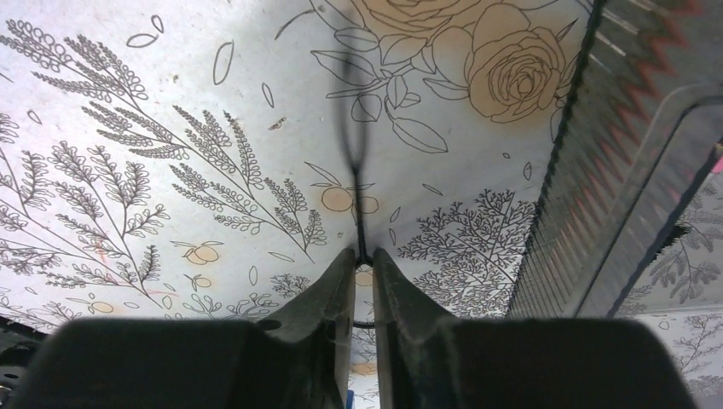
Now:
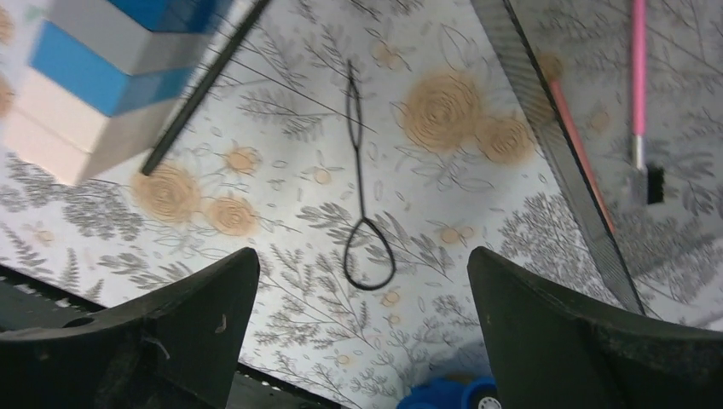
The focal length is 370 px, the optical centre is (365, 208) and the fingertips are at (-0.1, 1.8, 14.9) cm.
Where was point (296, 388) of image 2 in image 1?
[11, 323]
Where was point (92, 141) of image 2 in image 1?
out of view
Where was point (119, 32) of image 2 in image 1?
out of view
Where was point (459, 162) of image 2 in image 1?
[416, 81]
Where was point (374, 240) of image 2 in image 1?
[191, 158]
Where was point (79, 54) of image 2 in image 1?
out of view
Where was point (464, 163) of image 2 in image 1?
[422, 86]
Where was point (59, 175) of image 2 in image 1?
out of view
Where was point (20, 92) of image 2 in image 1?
out of view
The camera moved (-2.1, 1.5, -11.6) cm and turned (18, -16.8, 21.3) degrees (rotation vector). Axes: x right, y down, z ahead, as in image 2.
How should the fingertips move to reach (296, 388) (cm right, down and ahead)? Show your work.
Same point in image 1: (11, 323)
Lens distortion: small
Corrected for the turn = (11, 323) rotated by (-18, 16.8, -21.3) degrees = (211, 537)
Shift in y = 537 - 388 = 149 px
Pixels from centre = 537 - 208 = 329 px
Depth = (focal length × move down - pixels from centre × move ahead) / shift = (370 × 1.5 - 329 × (-11.6)) / 149 = (555 - (-3816.4)) / 149 = 4371.4 / 149 = 29.3 cm
Right of the camera = (x - centre x) × depth / focal length = (296 - 365) × 29.3 / 370 = -5.5 cm
Down from the camera = (y - centre y) × depth / focal length = (388 - 208) × 29.3 / 370 = 14.3 cm
Offset = (right, down, depth) - fingertips = (-5.5, 14.3, 29.3) - (-0.1, 1.8, 14.9) = (-5.4, 12.5, 14.4) cm
Between the fingers? no
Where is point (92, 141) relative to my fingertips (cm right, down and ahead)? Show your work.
Same point in image 1: out of view, so can't triangulate
Depth ≈ 14.7 cm
Right of the camera ≈ -11.0 cm
Down from the camera ≈ -2.7 cm
Offset = (right, down, depth) - fingertips = (-11.0, -2.7, 14.7) - (-0.1, 1.8, 14.9) = (-10.9, -4.5, -0.2) cm
Between the fingers? no
